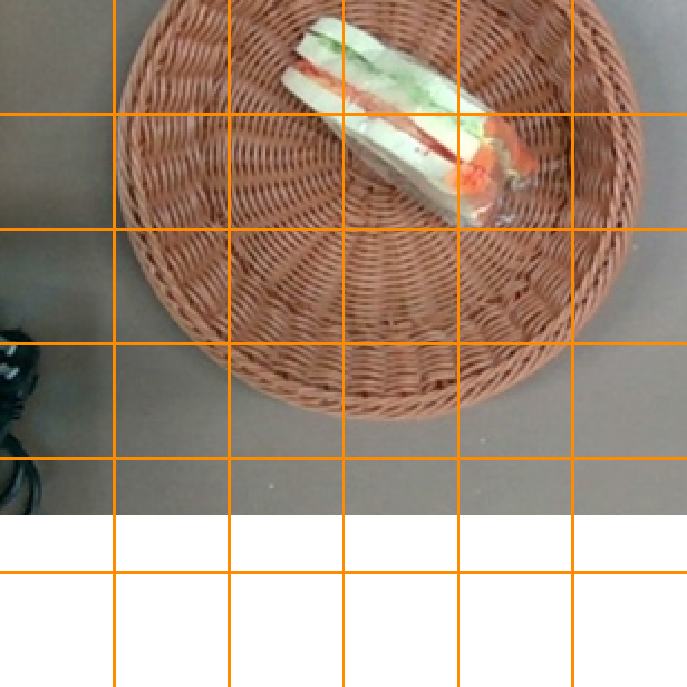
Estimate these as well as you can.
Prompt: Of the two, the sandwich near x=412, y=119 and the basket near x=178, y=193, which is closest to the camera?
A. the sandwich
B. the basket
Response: A

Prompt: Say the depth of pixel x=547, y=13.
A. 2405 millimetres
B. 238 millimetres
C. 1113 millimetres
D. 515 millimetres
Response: D

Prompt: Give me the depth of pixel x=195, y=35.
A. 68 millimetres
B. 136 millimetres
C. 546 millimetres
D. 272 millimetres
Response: C

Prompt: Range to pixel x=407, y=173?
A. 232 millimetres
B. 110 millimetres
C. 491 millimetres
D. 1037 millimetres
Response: C

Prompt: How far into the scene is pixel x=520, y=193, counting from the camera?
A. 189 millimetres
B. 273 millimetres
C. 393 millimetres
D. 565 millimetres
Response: D

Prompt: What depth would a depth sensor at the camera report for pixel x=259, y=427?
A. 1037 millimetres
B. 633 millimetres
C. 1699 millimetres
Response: B

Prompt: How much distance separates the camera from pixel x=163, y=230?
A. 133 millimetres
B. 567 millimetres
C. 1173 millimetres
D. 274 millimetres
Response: B

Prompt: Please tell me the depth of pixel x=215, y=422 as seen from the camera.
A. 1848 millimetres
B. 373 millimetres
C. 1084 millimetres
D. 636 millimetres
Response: D

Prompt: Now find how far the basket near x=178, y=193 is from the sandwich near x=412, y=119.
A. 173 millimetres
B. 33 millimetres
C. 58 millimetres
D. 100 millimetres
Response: A

